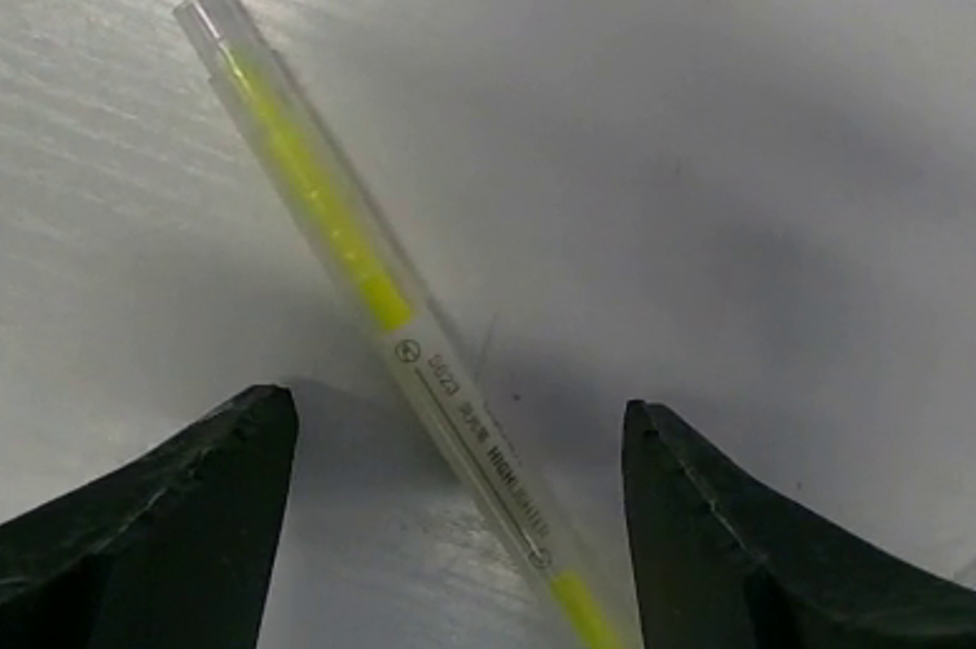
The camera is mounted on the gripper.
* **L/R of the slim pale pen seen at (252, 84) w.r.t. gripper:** left
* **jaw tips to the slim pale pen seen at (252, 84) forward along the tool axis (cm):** 3.2
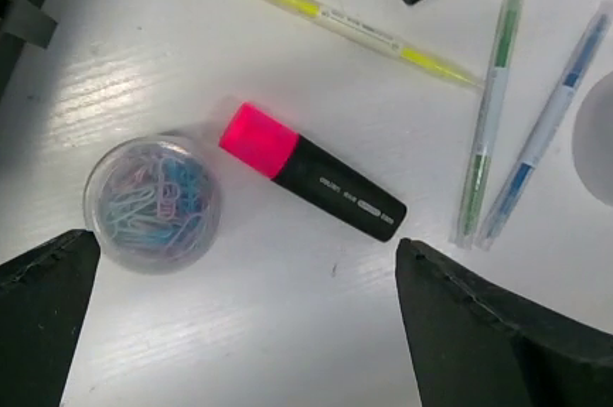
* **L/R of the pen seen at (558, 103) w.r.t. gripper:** right
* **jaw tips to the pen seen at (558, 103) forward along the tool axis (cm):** 15.0
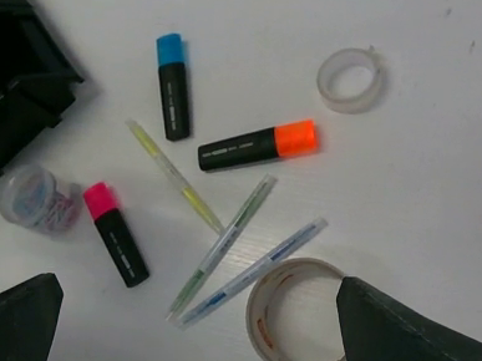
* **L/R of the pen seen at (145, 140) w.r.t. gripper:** left
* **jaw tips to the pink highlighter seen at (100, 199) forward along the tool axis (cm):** 23.1
